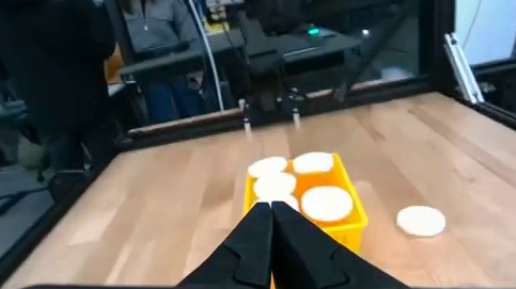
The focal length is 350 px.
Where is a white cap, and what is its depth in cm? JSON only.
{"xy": [314, 162], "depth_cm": 37.4}
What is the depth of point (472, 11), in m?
0.674
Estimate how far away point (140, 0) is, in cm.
111.8
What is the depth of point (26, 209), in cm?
256.6
